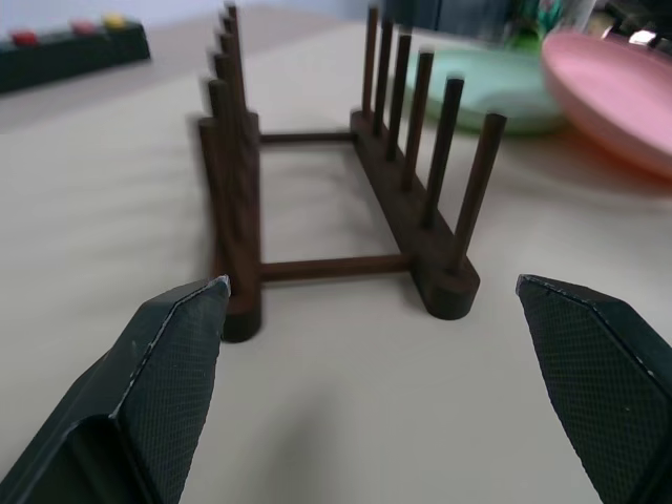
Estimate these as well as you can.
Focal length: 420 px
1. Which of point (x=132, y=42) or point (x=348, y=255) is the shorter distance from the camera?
point (x=348, y=255)
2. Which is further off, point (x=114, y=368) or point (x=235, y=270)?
point (x=235, y=270)
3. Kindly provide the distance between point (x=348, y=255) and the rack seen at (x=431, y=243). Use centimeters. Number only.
4.6
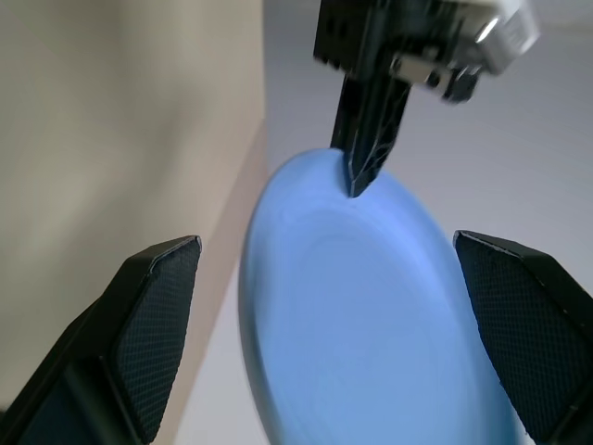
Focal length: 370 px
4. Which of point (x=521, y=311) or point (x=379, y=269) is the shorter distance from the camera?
point (x=521, y=311)
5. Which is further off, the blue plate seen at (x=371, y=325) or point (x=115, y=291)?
blue plate seen at (x=371, y=325)
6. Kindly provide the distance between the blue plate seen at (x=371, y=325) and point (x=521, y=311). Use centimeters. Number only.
11.3
